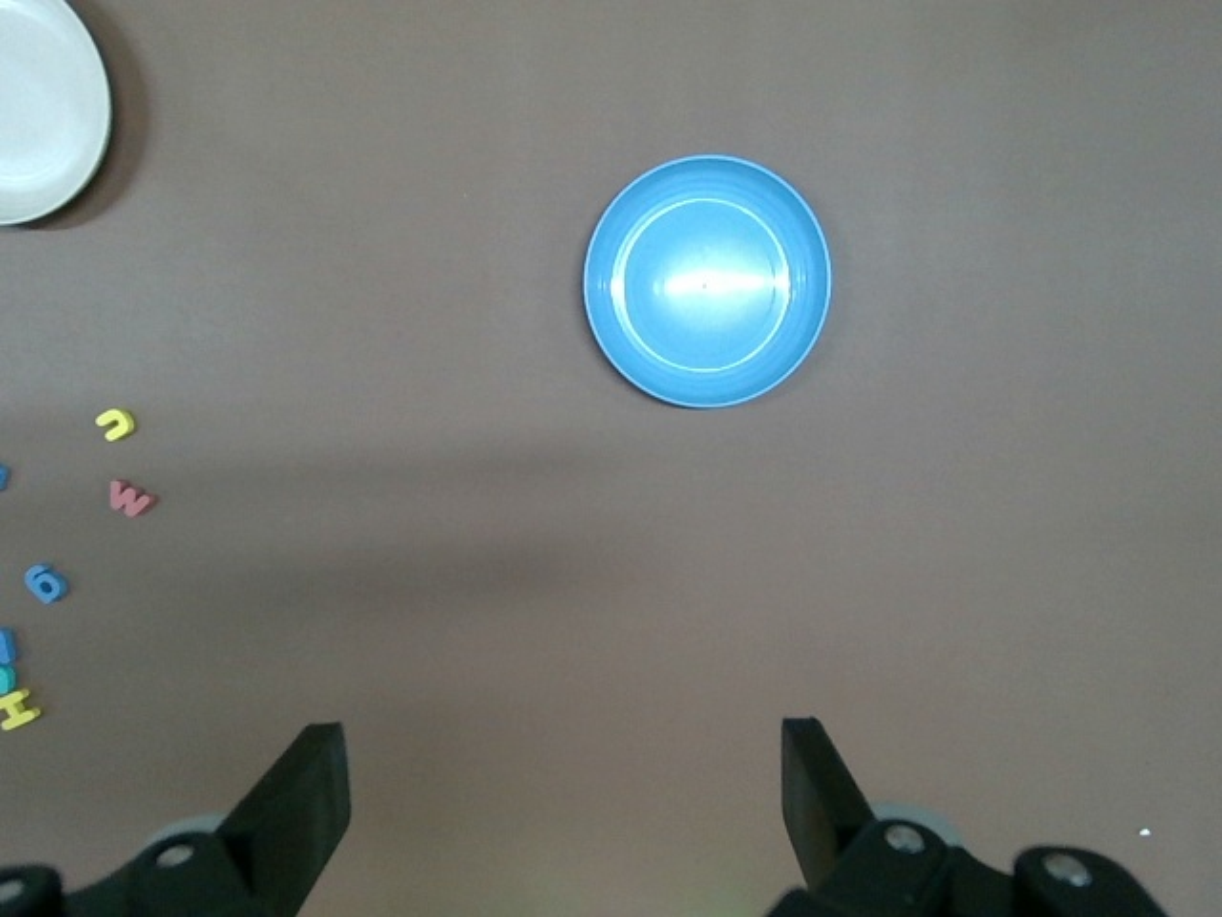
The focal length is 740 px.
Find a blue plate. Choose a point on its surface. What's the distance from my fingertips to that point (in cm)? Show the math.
Where the fingertips would meet: at (566, 730), depth ≈ 16.4 cm
Blue plate: at (707, 258), depth ≈ 59.6 cm
Ahead = object depth − fingertip depth = 59.6 − 16.4 = 43.2 cm
Right of the fingertips ≈ 8.5 cm
Down from the fingertips ≈ -22.3 cm
Distance = √(ahead² + right² + down²) = √(43.2² + 8.5² + (-22.3)²) = 49.4 cm
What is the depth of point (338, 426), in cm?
62.6
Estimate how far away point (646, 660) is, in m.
0.653
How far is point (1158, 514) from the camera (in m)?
0.624
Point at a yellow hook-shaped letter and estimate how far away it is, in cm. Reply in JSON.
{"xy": [117, 419], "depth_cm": 62.3}
